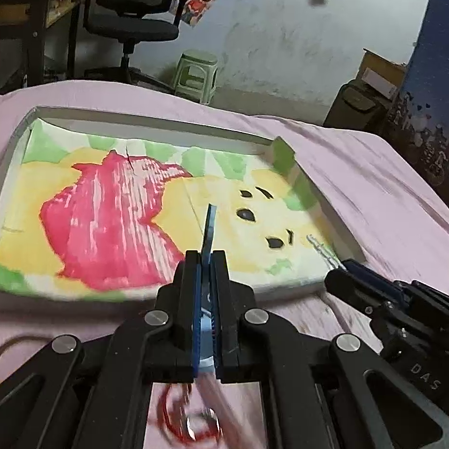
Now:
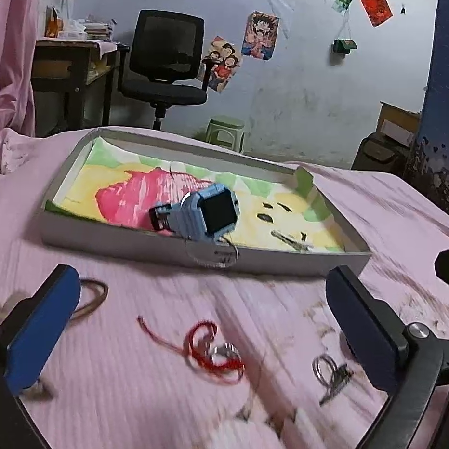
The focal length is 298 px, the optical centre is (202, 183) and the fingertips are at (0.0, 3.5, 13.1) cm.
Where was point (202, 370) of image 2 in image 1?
[178, 443]
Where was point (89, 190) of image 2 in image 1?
[31, 204]
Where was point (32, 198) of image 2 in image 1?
out of view
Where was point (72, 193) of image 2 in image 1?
[11, 216]
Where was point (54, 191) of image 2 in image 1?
out of view
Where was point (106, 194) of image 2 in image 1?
[53, 209]
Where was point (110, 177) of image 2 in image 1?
[56, 176]
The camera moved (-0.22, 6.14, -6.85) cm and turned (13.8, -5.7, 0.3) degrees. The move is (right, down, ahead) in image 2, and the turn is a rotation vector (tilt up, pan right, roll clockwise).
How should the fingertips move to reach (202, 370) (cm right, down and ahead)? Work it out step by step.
Same point in image 1: (178, 443)
Lens distortion: too large to triangulate
Depth ≈ 15.2 cm
Right of the camera ≈ 0.0 cm
Down from the camera ≈ 11.1 cm
From the fingertips = (right, down, depth) - fingertips = (0.0, 11.1, 15.2) - (0.0, 3.5, 13.1) = (0.0, 7.6, 2.1) cm
Between the fingers? no
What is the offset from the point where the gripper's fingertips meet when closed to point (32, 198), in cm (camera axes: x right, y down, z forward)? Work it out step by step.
Same point in image 1: out of view, so can't triangulate
Depth ≈ 28.6 cm
Right of the camera ≈ -18.6 cm
Down from the camera ≈ 1.7 cm
From the fingertips = (right, down, depth) - fingertips = (-18.6, 1.7, 28.6) - (0.0, 3.5, 13.1) = (-18.6, -1.8, 15.5) cm
Between the fingers? no
